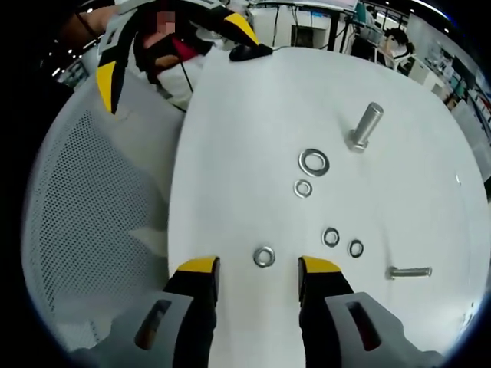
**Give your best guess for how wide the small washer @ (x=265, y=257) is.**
1.9 cm

